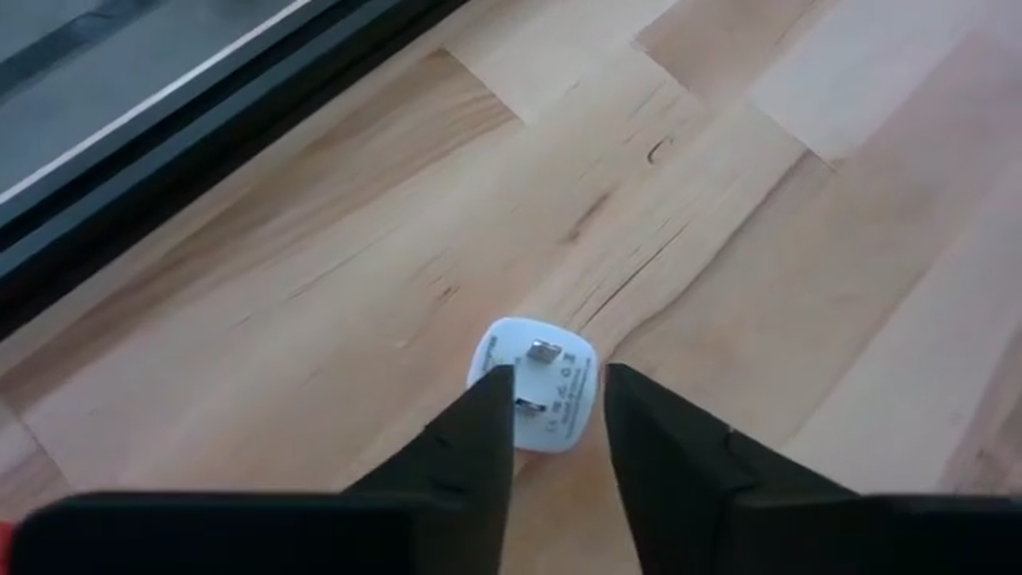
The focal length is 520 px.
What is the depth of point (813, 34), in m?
0.20
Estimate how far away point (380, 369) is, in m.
0.15
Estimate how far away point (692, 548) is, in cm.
6.6
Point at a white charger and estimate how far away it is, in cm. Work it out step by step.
Pixel: (548, 352)
Edges: (469, 367), (593, 404)
Size in pixels = √((593 - 469)² + (404 - 367)²) = 129 px
Actual size ≈ 2.9 cm
Distance = focal length × actual size / size in pixels = 520 × 2.9 / 129 = 11.7 cm
